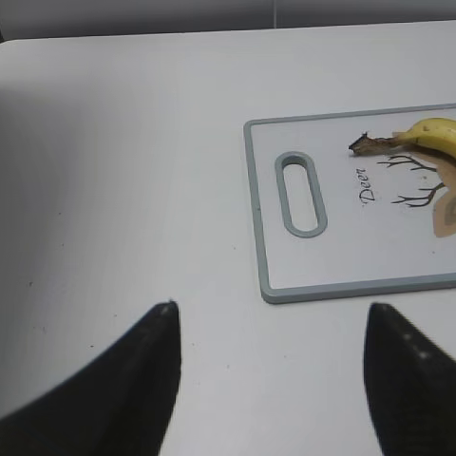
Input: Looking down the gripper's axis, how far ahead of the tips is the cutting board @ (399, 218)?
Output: 29.9 centimetres from the fingertips.
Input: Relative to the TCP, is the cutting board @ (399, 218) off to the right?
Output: Yep.
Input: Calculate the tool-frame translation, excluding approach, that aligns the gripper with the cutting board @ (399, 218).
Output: Move 12.0 centimetres to the right and 8.1 centimetres down.
